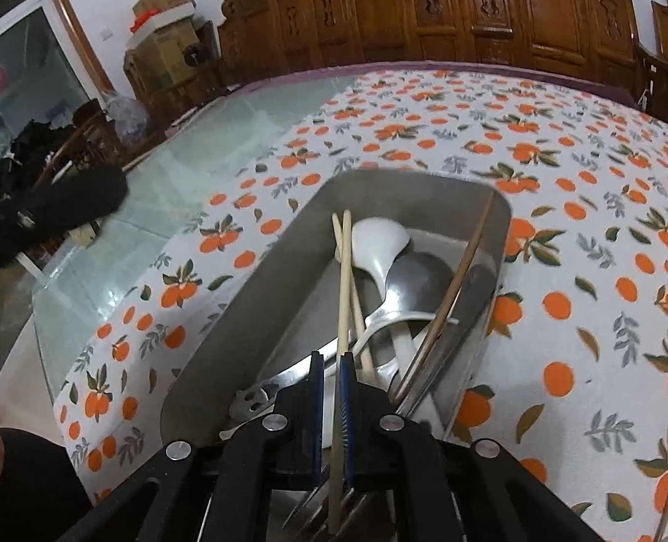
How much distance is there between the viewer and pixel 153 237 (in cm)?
36.3

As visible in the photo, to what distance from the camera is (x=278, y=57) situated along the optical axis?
1.32m

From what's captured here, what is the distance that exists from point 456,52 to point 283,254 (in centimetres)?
119.3

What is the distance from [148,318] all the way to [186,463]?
0.781 feet

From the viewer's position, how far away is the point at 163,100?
4.443 feet

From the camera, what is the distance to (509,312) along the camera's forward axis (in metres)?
0.16

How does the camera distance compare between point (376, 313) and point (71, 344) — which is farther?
point (71, 344)

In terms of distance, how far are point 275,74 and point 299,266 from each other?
162.9 centimetres

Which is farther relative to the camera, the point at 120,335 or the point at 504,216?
the point at 120,335

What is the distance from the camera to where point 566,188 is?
215mm

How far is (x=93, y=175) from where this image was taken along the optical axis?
0.255ft

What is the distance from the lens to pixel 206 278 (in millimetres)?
261

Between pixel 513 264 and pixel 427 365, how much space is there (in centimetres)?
10.3

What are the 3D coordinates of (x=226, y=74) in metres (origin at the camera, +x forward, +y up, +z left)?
(1.564, 1.245, 0.666)

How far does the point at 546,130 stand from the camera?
11.08 inches

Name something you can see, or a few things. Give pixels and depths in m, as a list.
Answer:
- steel tray [251,299]: 0.166 m

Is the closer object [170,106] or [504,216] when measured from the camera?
[504,216]

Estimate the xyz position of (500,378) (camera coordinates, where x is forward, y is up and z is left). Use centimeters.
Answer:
(14.2, -5.7, -9.0)
